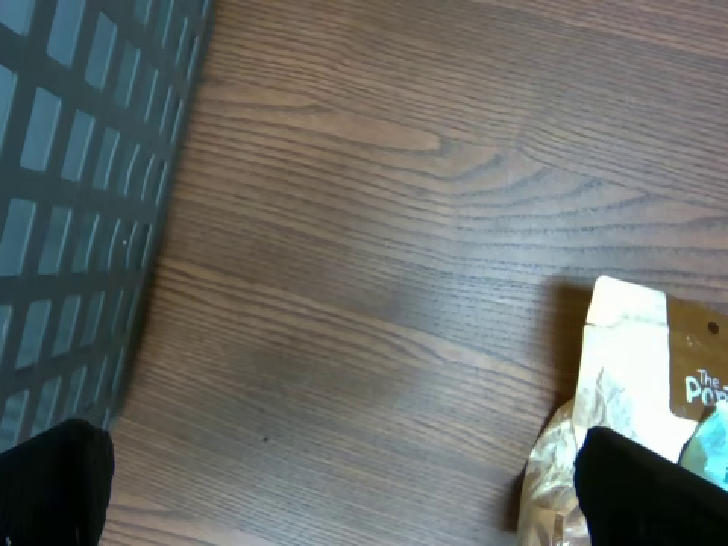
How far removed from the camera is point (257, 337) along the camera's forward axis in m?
0.319

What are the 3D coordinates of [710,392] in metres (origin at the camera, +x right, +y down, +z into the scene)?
(0.178, 0.061, 0.260)

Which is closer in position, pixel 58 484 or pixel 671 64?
pixel 58 484

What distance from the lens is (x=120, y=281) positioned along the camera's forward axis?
0.841 ft

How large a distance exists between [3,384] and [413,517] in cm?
25.0

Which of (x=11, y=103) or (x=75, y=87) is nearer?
(x=11, y=103)

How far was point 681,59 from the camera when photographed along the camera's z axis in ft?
1.020

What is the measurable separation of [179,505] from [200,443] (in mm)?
45

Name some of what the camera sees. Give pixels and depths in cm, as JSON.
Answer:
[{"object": "basket", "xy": [3, 228], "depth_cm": 14.9}]

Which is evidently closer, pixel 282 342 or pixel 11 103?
pixel 11 103

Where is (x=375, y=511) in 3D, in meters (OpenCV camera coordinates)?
(0.007, 0.155, 0.319)

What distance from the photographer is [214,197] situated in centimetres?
31.9

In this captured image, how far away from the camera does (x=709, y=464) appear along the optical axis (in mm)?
246

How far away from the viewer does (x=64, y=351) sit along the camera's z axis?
208 millimetres

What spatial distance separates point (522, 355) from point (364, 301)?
105 millimetres

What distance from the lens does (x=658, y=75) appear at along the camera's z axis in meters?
0.311

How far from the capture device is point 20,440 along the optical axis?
7.37 inches

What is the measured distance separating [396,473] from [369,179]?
0.623ft
